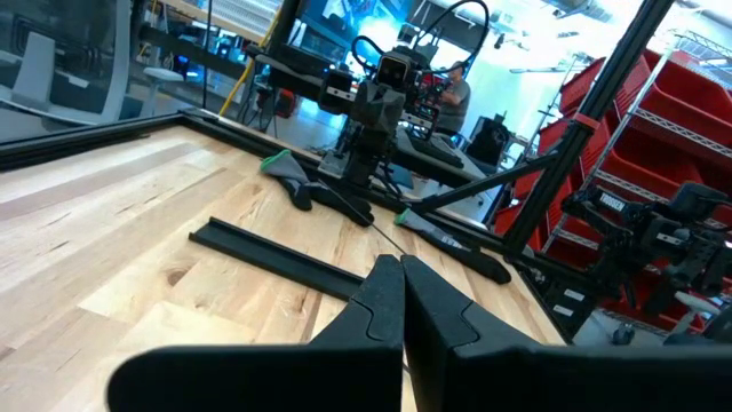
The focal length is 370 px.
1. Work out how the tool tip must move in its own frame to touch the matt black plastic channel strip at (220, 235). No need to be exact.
Move 18cm to the left, 12cm down and 29cm forward.
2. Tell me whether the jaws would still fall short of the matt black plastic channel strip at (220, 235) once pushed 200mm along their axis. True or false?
true
